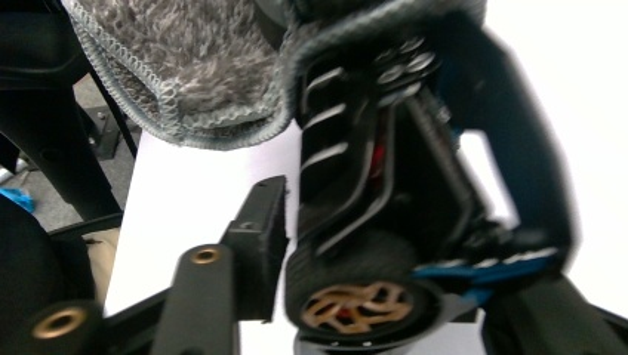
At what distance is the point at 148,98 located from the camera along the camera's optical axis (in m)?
0.108

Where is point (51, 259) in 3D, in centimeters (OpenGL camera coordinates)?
(-21.4, -6.7, -26.0)

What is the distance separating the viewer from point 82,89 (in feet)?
4.653

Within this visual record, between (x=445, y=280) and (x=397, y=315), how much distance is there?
0.047ft

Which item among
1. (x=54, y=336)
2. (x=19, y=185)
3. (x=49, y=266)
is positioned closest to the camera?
(x=54, y=336)

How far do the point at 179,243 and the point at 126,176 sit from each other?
3.508 ft

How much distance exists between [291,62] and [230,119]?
2.3 centimetres

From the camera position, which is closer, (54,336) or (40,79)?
(54,336)

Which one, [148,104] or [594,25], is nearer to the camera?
[148,104]

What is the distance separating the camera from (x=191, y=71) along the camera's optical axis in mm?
88

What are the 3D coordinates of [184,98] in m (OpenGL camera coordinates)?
(-0.034, 0.021, -0.084)

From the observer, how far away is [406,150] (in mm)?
61

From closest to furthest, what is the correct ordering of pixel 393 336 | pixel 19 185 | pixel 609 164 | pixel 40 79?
pixel 393 336, pixel 609 164, pixel 40 79, pixel 19 185

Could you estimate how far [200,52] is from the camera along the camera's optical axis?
0.092m

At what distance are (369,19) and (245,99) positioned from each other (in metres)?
0.037

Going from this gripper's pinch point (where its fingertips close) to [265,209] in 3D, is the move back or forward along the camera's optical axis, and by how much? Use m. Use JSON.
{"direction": "back", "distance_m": 0.028}

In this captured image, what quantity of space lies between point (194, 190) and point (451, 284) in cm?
19.6

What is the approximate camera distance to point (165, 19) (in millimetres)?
96

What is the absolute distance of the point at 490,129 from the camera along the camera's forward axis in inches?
2.25

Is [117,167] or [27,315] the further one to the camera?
[117,167]

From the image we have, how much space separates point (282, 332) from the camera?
0.544 ft

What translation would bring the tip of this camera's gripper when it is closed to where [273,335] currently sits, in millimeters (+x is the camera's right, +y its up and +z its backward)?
(-30, -75, -53)

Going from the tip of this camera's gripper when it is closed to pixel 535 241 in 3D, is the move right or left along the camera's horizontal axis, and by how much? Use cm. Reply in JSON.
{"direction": "right", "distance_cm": 2.9}

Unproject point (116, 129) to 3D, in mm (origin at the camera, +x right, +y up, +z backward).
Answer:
(-754, 183, -1222)

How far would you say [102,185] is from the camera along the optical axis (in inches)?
18.32

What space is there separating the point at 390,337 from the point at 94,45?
126 mm

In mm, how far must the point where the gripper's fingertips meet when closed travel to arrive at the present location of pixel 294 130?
147
